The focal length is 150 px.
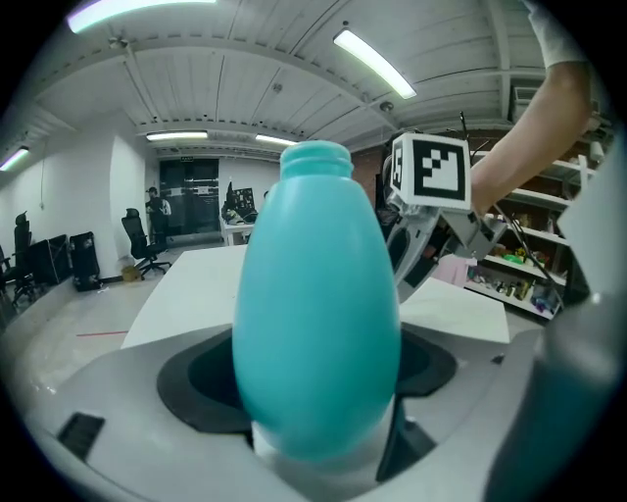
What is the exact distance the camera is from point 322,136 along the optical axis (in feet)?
11.612

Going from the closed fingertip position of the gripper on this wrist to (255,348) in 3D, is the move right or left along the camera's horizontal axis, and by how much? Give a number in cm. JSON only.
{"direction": "left", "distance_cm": 3.5}

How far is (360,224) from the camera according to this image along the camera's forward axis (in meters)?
0.069

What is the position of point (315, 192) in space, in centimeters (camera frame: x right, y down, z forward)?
(0.1, -2.9, 7.1)

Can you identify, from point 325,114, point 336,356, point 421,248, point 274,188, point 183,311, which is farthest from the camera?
point 325,114

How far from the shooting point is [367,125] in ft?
9.163

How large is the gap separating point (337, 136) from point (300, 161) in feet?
15.310

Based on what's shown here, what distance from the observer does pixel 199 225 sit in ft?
12.806

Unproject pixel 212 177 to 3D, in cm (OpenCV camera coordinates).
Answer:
(-320.3, -228.7, 386.7)

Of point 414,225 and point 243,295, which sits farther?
point 414,225

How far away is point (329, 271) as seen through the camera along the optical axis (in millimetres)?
60

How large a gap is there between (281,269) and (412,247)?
0.412 feet

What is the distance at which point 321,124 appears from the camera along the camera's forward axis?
296.8 centimetres

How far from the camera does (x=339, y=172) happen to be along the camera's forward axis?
0.257ft

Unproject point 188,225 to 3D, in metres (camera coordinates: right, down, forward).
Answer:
(-3.830, -0.772, 3.716)

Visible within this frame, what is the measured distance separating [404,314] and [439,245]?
124 mm

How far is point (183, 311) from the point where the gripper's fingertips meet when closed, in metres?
0.216

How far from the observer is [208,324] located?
15.9 centimetres

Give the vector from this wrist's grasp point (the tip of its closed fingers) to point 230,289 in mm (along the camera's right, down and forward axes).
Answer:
(-163, 21, 141)

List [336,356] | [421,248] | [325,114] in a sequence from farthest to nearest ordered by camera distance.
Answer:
1. [325,114]
2. [421,248]
3. [336,356]

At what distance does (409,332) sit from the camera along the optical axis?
0.217 ft

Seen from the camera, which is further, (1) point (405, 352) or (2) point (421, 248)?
(2) point (421, 248)

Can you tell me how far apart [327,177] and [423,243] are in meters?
0.106

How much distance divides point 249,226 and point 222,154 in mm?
3899

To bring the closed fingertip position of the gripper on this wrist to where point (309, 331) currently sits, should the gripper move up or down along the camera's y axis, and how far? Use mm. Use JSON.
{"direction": "up", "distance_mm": 21}

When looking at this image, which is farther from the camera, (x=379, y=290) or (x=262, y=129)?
(x=262, y=129)
